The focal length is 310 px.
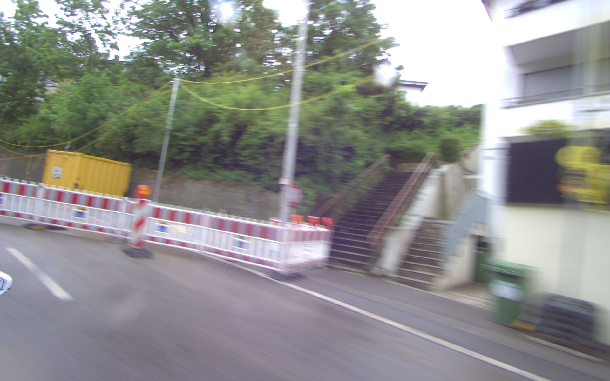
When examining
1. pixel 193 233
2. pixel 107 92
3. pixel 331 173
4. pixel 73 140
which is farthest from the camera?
pixel 73 140

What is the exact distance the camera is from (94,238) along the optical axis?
521 inches

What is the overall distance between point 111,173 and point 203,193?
182 inches

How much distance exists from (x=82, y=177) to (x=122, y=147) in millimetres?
2787

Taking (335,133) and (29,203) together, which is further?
(29,203)

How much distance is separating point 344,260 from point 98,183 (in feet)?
36.4

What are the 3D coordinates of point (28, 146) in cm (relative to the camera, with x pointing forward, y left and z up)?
(1985, 1760, 318)

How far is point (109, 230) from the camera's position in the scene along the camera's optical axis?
7.84m

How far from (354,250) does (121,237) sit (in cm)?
622

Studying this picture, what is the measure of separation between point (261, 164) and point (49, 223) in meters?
6.09

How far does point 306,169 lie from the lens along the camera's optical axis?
1039cm

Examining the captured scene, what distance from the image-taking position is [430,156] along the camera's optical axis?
17543 millimetres

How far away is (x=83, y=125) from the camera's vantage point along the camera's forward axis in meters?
16.8

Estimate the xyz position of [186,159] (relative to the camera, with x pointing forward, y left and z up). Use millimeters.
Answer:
(13439, 5157, 1645)

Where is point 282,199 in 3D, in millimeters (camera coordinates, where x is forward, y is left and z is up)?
(10041, 757, -17)

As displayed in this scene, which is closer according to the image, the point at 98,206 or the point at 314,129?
the point at 98,206

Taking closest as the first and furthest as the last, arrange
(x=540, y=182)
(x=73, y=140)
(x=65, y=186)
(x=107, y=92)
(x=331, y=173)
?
(x=540, y=182)
(x=331, y=173)
(x=65, y=186)
(x=107, y=92)
(x=73, y=140)

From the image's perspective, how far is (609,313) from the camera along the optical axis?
5.02 metres

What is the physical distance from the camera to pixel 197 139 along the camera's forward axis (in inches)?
508

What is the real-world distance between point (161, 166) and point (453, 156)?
13.5 meters

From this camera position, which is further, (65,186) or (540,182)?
(65,186)

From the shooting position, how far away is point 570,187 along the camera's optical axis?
16.4 ft

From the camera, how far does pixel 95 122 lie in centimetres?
1606
